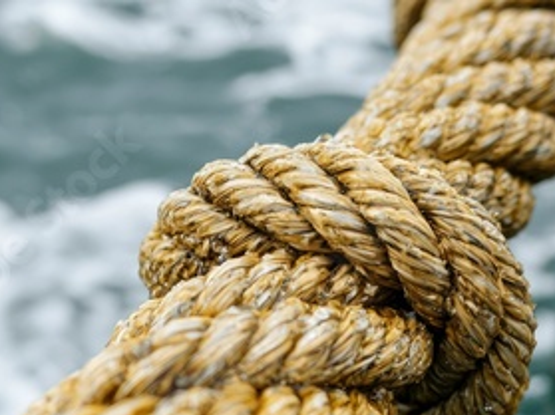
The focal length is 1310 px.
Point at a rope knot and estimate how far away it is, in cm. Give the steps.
Pixel: (369, 271)
Edge pixels: (201, 171), (524, 374)
Apparent span = sqrt((524 - 201)**2 + (374 - 171)**2) = 381 px
Real span ~ 12.0 cm
Distance from the camera = focal length * real span / apparent span = 1310 * 12.0 / 381 = 41.3 cm
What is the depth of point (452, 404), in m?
0.452
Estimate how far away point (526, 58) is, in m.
0.503
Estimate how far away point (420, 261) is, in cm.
40.5
